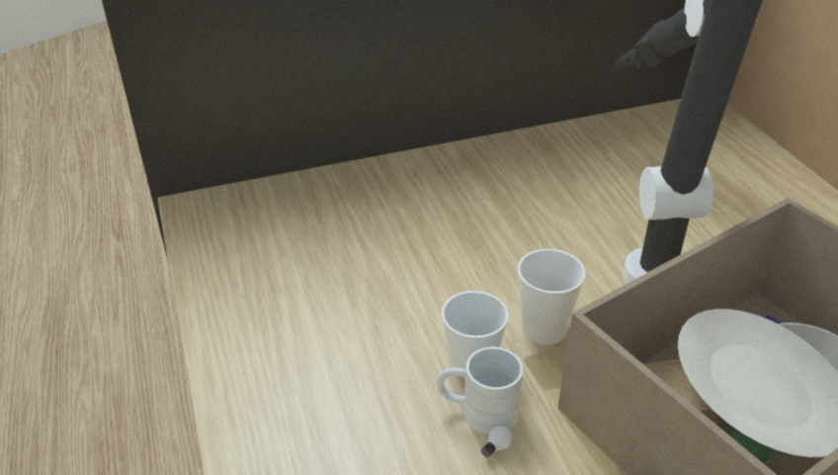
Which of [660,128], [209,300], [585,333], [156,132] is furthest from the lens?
[660,128]

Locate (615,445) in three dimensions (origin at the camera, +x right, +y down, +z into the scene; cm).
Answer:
(23.5, 24.9, 100.0)

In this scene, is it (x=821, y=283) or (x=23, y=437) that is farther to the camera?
(x=23, y=437)

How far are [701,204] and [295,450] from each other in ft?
2.06

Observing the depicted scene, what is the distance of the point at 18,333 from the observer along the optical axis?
7.385 ft

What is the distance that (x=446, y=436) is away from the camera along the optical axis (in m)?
1.05

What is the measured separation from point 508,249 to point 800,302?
1.418 ft

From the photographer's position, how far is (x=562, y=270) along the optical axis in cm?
116.7

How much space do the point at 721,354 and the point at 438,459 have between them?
0.37m

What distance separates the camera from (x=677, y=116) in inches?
42.08

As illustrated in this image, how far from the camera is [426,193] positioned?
145.3 cm

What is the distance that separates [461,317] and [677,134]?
37.1 centimetres

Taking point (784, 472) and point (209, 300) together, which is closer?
point (784, 472)

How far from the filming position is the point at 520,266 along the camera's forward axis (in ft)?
3.72

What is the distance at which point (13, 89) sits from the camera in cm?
331.0

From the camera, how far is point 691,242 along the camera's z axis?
134.4 cm

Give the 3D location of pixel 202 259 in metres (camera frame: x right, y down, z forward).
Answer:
(-0.342, 0.035, 1.317)
